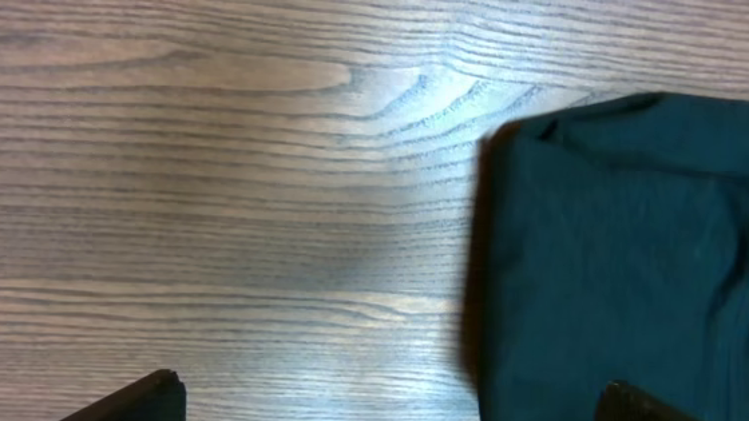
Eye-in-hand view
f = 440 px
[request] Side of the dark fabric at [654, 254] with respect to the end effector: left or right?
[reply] right
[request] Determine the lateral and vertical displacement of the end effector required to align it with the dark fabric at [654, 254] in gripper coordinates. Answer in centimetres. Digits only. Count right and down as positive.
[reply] (14.2, 3.7)
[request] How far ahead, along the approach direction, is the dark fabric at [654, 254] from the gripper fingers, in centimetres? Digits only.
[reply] 13.7
